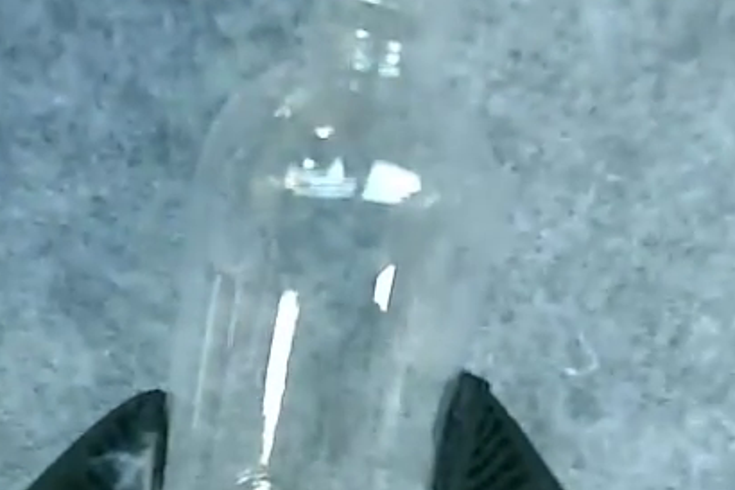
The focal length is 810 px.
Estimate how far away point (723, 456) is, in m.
0.15
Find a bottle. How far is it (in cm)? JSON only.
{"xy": [319, 345], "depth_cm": 13.0}
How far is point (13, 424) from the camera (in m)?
0.15
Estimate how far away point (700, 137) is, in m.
0.12
